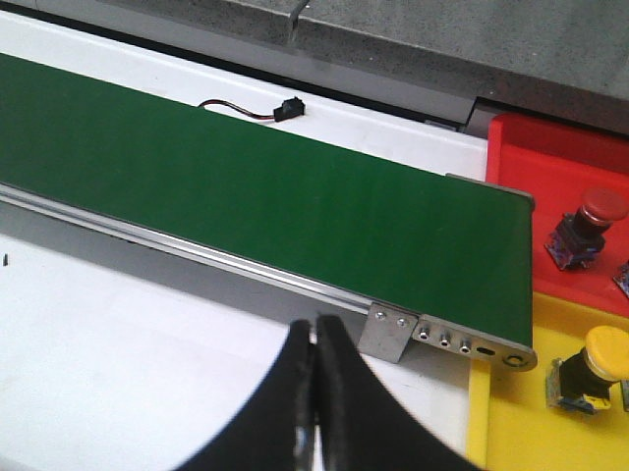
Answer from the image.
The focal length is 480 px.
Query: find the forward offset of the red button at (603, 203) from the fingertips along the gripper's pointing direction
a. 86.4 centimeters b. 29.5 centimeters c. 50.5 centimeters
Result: b
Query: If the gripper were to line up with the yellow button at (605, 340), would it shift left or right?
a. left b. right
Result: b
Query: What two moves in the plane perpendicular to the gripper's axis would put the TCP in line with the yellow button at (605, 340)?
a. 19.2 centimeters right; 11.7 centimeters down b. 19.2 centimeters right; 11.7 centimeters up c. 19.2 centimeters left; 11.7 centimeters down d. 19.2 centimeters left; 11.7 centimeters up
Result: a
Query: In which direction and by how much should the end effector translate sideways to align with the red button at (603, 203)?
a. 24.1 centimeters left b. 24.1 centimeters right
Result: b
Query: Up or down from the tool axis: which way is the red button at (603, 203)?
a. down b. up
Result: a
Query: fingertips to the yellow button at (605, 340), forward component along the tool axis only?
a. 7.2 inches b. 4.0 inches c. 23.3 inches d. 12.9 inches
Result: a
